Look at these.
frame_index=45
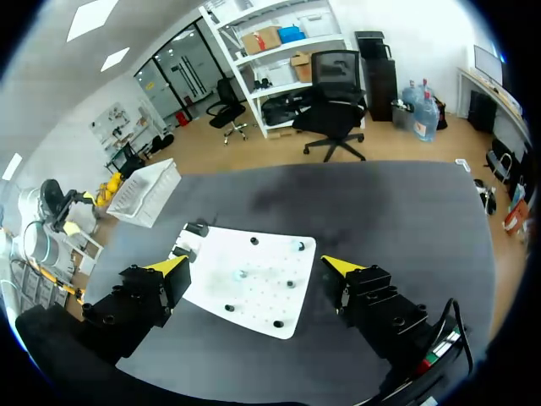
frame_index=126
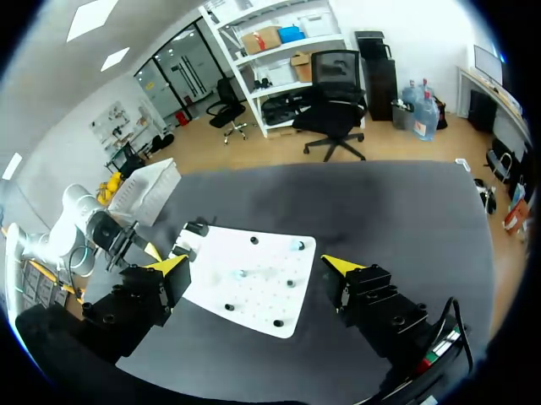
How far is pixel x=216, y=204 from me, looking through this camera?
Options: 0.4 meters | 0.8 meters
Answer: 0.4 meters
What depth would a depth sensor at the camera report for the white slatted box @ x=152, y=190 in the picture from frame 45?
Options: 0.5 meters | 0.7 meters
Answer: 0.5 meters
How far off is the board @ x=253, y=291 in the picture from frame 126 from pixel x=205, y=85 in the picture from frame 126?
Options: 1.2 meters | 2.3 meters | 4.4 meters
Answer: 4.4 meters
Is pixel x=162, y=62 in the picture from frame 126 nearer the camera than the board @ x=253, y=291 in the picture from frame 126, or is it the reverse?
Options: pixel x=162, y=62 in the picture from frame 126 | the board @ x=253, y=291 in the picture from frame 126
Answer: the board @ x=253, y=291 in the picture from frame 126
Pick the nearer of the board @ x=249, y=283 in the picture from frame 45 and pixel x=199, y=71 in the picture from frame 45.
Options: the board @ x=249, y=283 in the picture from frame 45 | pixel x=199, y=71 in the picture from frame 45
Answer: the board @ x=249, y=283 in the picture from frame 45
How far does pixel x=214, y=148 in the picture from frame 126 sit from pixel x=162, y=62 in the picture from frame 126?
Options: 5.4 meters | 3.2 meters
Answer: 3.2 meters
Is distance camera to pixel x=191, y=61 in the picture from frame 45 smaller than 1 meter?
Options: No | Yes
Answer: No
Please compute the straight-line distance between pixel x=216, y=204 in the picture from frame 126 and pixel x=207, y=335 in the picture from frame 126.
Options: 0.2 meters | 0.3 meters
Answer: 0.3 meters
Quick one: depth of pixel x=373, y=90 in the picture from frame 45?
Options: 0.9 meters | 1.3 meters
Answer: 1.3 meters
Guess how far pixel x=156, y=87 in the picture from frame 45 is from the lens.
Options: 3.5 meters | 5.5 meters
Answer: 3.5 meters
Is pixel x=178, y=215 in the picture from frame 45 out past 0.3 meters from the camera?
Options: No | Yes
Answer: Yes
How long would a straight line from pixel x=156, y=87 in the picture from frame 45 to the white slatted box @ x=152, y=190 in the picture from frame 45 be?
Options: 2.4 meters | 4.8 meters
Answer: 4.8 meters
